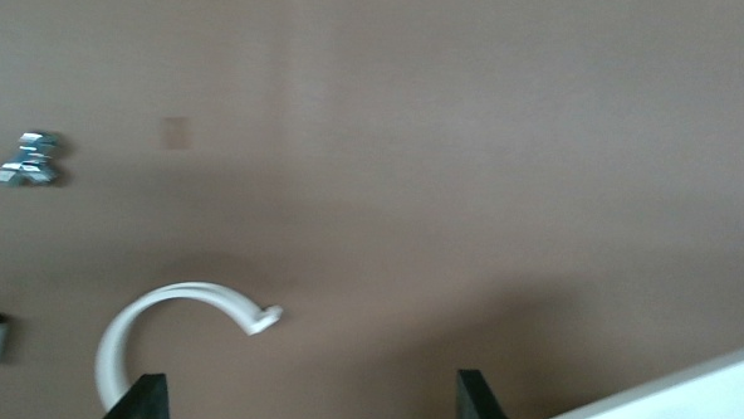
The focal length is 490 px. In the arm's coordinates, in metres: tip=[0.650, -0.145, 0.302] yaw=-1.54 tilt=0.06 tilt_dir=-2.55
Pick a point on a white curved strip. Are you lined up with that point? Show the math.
White curved strip: at (137, 311)
Where the gripper would land: (324, 217)
Offset right in the image ≈ -0.178 m
Offset up in the image ≈ -0.084 m
Image right, in the arm's axes = (cos(yaw), sin(yaw)) = (cos(-1.54), sin(-1.54)) = (0.031, -1.000)
Image up, in the arm's axes = (-sin(yaw), cos(yaw)) = (1.000, 0.031)
Move = offset right · image right + offset up · image up = -0.178 · (0.031, -1.000) + (-0.084) · (1.000, 0.031) = (-0.090, 0.175) m
New position = tip + move = (0.650, -0.145) + (-0.090, 0.175) = (0.560, 0.030) m
Length of the move = √((-0.090)² + 0.175²) = 0.197 m
Lined up (within 0.02 m)? 0.197 ≥ 0.02, so no
